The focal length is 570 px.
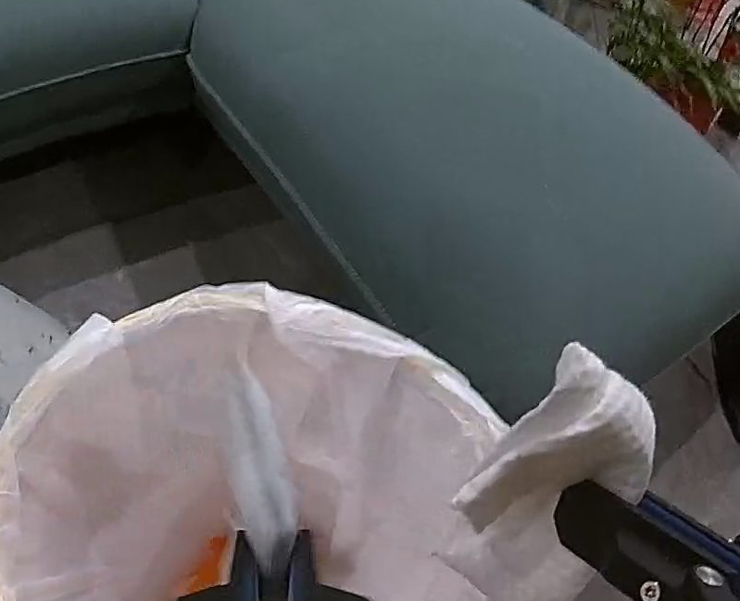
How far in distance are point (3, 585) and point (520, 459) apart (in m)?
0.203

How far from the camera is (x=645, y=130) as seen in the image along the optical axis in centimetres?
77.1

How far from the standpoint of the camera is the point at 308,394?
1.109 ft

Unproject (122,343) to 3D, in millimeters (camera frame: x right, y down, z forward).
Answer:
(-125, 19, 269)

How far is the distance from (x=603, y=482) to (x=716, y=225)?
72.4 cm

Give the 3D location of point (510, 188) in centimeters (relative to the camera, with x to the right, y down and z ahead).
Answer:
(14.7, -11.8, 57.3)

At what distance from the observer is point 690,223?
2.174ft

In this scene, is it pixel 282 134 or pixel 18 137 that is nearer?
pixel 282 134

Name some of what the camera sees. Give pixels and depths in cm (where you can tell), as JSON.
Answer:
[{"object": "teal curved sofa", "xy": [412, 103], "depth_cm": 62.4}, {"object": "blurred pale blue-white strip", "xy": [264, 436]}, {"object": "white plastic bag", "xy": [106, 501], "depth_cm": 31.8}]

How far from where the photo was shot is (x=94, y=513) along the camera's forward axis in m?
0.304

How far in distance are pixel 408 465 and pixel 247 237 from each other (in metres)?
0.740

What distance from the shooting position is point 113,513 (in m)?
0.329

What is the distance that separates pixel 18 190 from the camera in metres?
0.942

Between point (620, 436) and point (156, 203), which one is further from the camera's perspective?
point (156, 203)

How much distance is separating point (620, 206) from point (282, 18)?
499 mm

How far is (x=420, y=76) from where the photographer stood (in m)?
0.667

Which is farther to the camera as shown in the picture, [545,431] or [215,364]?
[215,364]

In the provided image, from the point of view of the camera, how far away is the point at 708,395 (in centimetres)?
108.9
